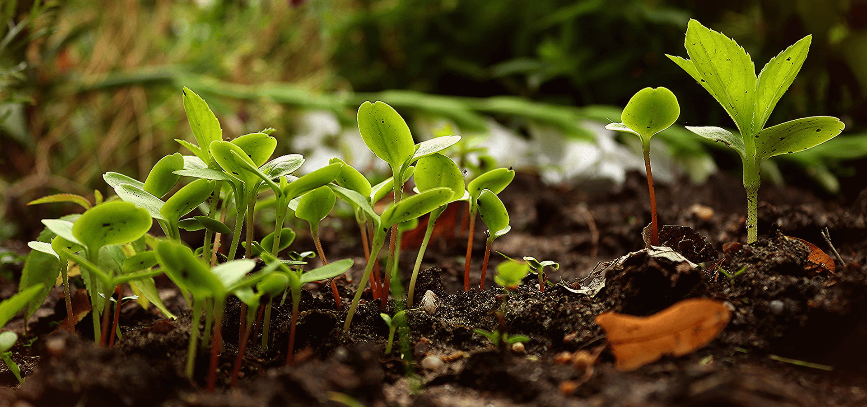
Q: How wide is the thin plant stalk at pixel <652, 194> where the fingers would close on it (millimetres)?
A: roughly 2 mm
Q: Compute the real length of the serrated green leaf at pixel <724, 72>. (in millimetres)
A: Somewhere around 40 mm.
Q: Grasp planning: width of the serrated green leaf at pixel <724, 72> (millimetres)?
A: About 17 mm, judging by the image.
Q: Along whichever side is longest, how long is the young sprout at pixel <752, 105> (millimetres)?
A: It's about 73 mm long.
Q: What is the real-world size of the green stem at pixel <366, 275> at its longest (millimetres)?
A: Around 33 mm, longest side.
